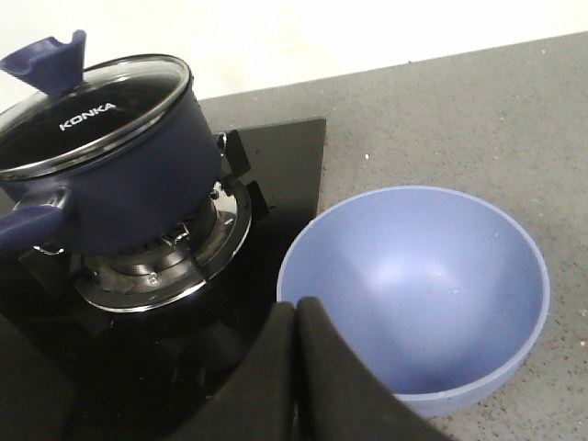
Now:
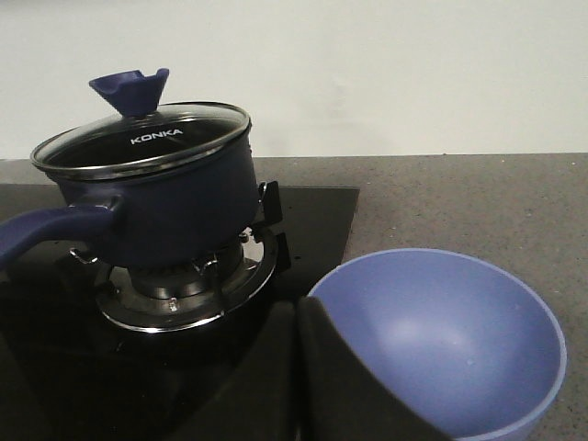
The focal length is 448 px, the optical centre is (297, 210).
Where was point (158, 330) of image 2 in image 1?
[144, 308]
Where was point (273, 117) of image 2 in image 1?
[221, 50]
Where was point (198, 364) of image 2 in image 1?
[191, 336]
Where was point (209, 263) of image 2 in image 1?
[179, 237]
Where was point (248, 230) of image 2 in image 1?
[217, 185]
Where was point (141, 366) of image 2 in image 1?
[134, 347]
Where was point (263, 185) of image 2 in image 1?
[222, 136]
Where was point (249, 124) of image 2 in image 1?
[190, 77]
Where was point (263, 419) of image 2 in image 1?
on the gripper
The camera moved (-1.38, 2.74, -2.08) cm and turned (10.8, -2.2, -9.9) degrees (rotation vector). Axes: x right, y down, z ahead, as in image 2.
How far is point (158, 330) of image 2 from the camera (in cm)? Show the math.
Match in image 1: (144, 308)
Lens distortion: small
With the camera's turn undone = (144, 308) rotated by (-10.8, 2.2, 9.9) degrees = (132, 371)
Shift in y = 371 − 330 = 41 px
Pixels from centre = 371 − 210 = 161 px
Depth = (focal length × move down − pixels from centre × move ahead) ÷ shift = (448 × 2.74 − 161 × (-2.08)) ÷ 41 = (1227.52 − (-334.88)) ÷ 41 = 1562.4 ÷ 41 = 38.1 cm
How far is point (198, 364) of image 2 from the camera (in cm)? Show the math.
Match in image 1: (191, 336)
Lens distortion: small
With the camera's turn undone = (191, 336) rotated by (-10.8, 2.2, 9.9) degrees = (173, 411)
Shift in y = 411 − 364 = 47 px
Pixels from centre = 411 − 210 = 201 px
Depth = (focal length × move down − pixels from centre × move ahead) ÷ shift = (448 × 2.74 − 201 × (-2.08)) ÷ 47 = (1227.52 − (-418.08)) ÷ 47 = 1645.6 ÷ 47 = 35.0 cm
